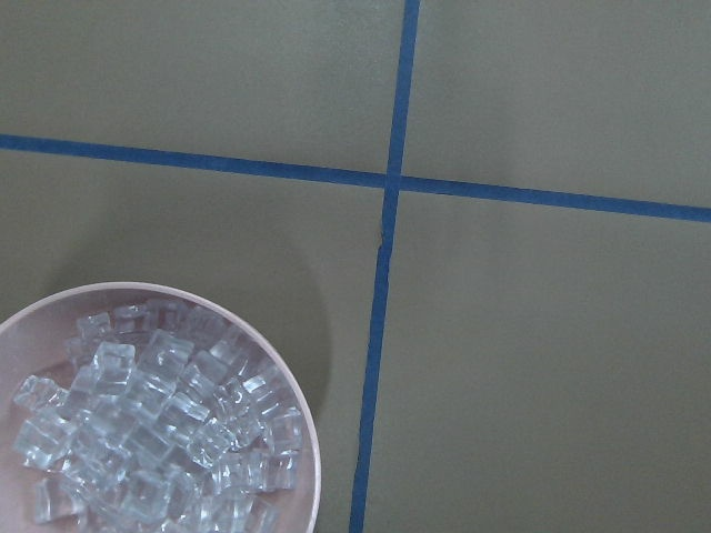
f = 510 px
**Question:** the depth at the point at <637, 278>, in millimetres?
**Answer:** Roughly 366 millimetres from the viewpoint.

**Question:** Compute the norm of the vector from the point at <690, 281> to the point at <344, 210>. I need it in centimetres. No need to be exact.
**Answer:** About 25 centimetres apart.

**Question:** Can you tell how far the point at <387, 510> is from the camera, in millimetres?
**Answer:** I'd say 366 millimetres.

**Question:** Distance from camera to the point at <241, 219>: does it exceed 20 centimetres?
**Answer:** yes

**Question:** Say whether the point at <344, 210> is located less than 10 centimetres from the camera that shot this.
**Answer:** no

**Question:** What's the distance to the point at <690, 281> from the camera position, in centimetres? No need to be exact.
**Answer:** 37 centimetres.

